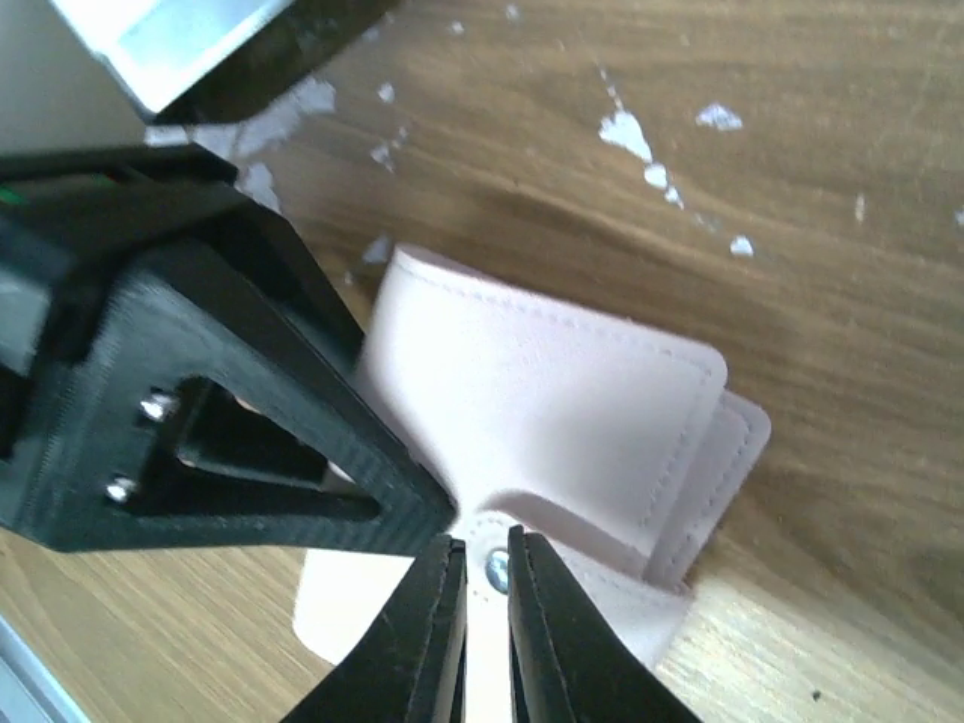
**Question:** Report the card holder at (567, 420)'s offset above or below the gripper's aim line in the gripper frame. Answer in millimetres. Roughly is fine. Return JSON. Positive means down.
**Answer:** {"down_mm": -11}

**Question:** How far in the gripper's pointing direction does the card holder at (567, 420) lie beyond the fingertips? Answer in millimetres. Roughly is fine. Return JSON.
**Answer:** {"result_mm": 27}

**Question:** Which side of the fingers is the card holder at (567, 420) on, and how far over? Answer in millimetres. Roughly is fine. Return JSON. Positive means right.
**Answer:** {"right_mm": 16}

